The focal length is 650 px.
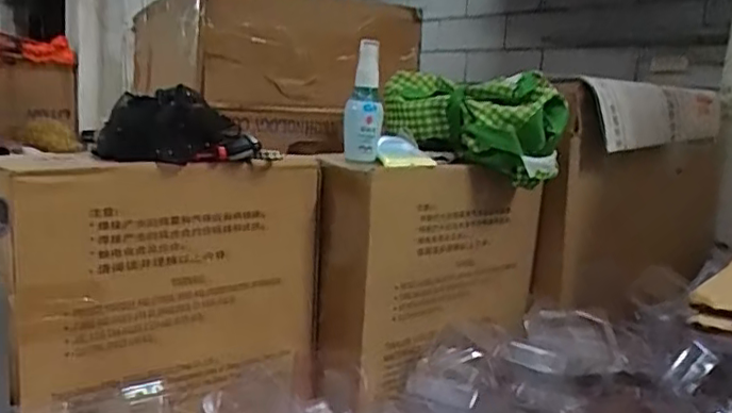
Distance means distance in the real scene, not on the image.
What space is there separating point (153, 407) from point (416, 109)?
0.418 m

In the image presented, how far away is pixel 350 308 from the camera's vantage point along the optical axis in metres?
0.654

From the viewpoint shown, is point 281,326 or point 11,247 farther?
point 281,326

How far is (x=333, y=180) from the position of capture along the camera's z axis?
0.647 meters

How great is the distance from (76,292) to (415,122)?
1.334 feet

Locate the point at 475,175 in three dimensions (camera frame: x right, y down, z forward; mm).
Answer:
(119, -34, 708)

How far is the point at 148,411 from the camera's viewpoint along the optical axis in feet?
1.810

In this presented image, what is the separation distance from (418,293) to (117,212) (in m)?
0.314

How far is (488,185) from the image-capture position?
72.9 cm

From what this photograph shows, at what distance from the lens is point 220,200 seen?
1.917 feet

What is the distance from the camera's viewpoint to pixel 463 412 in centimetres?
61.5

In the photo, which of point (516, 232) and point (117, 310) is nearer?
point (117, 310)

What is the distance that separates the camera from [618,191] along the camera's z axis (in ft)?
2.764

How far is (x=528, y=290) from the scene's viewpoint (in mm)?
793

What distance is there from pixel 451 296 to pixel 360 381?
0.469 feet

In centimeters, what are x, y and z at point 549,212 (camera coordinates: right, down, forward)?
(22.3, 0.7, 78.8)

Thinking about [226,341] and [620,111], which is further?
[620,111]

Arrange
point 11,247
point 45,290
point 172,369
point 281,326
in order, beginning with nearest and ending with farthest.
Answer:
point 11,247
point 45,290
point 172,369
point 281,326

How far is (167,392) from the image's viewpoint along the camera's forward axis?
0.577 m

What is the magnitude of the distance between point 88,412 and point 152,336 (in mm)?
77

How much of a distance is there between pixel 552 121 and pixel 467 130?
9.0 cm

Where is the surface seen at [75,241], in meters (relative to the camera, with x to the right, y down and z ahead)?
(-0.226, 0.027, 0.504)

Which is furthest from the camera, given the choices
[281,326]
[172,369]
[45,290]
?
[281,326]
